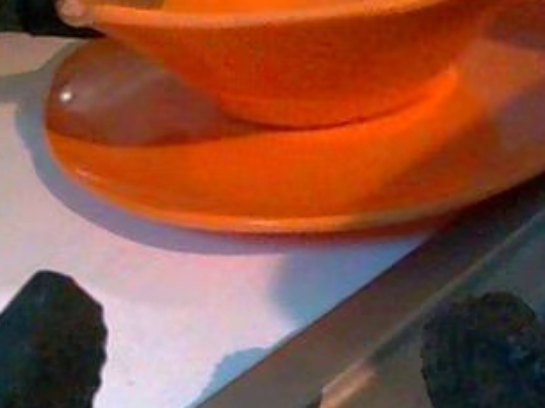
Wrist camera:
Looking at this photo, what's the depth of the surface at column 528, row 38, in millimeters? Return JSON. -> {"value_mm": 288}
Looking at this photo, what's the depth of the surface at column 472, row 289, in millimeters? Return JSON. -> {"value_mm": 185}
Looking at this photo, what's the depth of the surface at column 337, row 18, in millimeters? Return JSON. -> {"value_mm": 191}
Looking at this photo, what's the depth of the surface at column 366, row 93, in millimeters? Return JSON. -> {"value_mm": 238}
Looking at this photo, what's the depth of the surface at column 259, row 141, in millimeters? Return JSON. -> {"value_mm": 262}
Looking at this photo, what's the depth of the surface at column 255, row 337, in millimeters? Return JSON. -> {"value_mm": 187}
